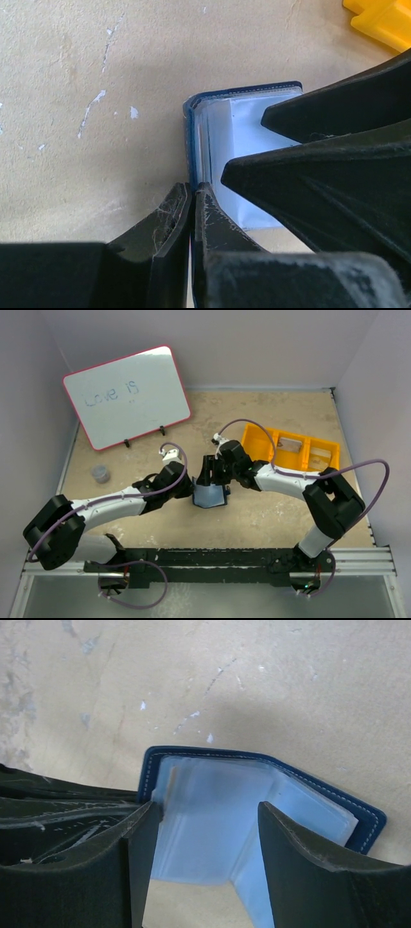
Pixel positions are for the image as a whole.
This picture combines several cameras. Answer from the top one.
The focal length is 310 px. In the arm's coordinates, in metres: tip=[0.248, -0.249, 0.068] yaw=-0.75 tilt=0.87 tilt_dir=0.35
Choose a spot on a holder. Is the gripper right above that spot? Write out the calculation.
Holder: pixel (232, 124)
Where the gripper would land: (155, 170)
Error right in the picture: about 0.050 m
Error up in the picture: about 0.029 m
Picture right, in the arm's axes = (cos(yaw), sin(yaw)) = (cos(-0.75), sin(-0.75)) = (0.732, -0.682)
Picture up, in the arm's axes = (-sin(yaw), cos(yaw)) = (0.682, 0.732)
Move = error right * picture right + error up * picture up = 0.050 * (0.732, -0.682) + 0.029 * (0.682, 0.732) = (0.056, -0.013) m
Target = tip + move = (0.248, -0.249) + (0.056, -0.013) = (0.304, -0.262) m
Length of the move = sqrt(0.056^2 + (-0.013)^2) = 0.057 m
Lined up (within 0.02 m)? 0.057 >= 0.02, so no
